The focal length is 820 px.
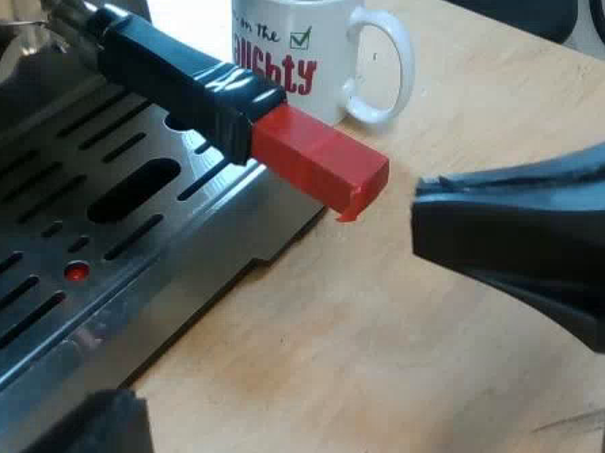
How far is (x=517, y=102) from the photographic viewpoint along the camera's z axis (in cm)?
57.8

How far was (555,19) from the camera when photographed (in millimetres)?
1024

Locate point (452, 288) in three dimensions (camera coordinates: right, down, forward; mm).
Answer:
(82, 34, 447)

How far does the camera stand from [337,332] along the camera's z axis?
16.60 inches

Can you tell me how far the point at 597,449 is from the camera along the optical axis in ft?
1.240

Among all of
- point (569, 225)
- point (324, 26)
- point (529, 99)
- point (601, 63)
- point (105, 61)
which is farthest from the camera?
point (601, 63)

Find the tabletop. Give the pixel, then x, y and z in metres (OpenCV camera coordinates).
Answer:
(360,373), at (0.028, 0.073, 0.404)

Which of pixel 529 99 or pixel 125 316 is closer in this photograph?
pixel 125 316

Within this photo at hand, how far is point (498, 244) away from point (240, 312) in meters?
0.207

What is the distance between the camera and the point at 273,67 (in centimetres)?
50.2

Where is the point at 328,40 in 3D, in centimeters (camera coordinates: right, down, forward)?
(1.6, -11.0, 49.1)

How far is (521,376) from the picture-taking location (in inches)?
16.01

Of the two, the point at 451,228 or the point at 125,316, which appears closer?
the point at 451,228

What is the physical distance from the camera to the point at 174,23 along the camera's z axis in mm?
621

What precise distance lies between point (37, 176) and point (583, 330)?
276mm

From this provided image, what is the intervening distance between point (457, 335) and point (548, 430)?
67 millimetres

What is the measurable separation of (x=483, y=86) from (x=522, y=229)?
1.222 feet

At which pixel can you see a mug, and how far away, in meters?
(304, 27), 0.481 meters

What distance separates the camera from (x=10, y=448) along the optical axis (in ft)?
1.050
